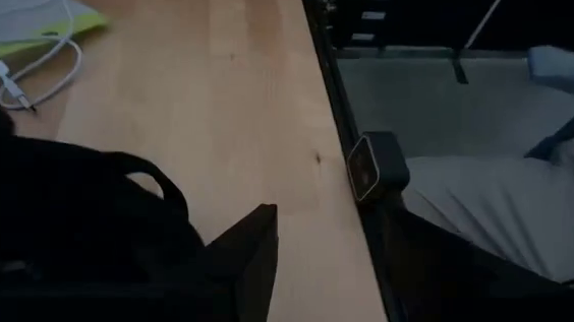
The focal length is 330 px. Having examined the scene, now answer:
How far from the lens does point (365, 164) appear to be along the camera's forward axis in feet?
0.826

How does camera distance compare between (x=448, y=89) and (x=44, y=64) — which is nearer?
(x=44, y=64)

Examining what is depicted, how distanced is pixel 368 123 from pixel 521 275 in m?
1.503

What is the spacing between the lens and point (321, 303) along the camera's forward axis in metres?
0.233

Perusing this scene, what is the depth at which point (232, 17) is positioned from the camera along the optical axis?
0.399 metres

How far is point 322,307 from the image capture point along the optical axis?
9.12 inches

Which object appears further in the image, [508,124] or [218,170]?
[508,124]

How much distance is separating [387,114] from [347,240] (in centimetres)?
139.0

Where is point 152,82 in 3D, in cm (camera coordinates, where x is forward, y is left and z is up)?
(32.8, 13.3, 7.8)

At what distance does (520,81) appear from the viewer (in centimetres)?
179.6

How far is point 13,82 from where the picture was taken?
30.0cm

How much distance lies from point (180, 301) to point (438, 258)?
5.3 cm

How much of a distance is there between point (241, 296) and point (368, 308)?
0.659 feet

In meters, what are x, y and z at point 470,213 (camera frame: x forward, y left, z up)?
(0.530, -0.301, -0.087)

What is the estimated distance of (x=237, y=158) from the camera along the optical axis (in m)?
0.291

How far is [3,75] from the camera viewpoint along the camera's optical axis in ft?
0.990

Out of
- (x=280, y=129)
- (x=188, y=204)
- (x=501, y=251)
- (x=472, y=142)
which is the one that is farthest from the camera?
(x=472, y=142)

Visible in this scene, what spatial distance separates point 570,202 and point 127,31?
2.359 feet

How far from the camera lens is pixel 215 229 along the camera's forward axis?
10.04 inches

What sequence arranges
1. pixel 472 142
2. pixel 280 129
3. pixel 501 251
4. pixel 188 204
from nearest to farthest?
pixel 188 204 < pixel 280 129 < pixel 501 251 < pixel 472 142

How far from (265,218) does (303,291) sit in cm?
16.7

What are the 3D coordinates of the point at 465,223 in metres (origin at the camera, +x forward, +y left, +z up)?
(0.520, -0.287, -0.101)

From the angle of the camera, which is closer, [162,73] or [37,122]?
[37,122]
